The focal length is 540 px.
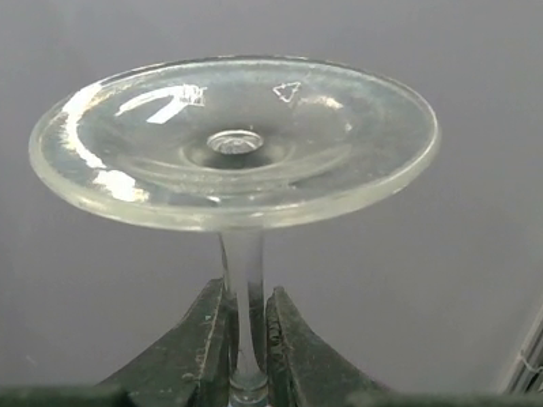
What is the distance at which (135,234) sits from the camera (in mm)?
753

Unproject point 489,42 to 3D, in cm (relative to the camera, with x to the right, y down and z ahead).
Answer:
(28.3, -20.8, 70.8)

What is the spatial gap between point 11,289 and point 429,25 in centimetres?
68.6

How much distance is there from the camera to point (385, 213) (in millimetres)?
763

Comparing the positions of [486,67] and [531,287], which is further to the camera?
[531,287]

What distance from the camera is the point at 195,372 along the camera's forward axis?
8.5 cm

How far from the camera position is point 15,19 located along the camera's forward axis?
26.17 inches

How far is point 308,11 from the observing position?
2.224 feet

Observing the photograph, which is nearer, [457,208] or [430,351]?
[457,208]

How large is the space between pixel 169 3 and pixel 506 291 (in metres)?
0.637

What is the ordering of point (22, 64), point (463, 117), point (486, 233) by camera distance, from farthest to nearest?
point (486, 233) > point (463, 117) > point (22, 64)

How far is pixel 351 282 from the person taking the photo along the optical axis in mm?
790

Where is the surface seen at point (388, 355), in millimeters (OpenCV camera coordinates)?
(183, 239, 830)

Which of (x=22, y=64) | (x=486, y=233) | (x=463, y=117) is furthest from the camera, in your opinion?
(x=486, y=233)

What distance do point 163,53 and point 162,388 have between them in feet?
2.144

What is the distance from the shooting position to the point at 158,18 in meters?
0.669

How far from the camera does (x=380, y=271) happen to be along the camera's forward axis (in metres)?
0.788

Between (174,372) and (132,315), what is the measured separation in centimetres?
74.3

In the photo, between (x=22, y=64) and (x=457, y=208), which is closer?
(x=22, y=64)

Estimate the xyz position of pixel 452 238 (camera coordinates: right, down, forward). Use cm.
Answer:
(26.3, 5.2, 78.4)

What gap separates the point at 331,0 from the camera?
0.676m

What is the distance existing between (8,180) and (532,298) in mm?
792

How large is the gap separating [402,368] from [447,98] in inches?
16.39
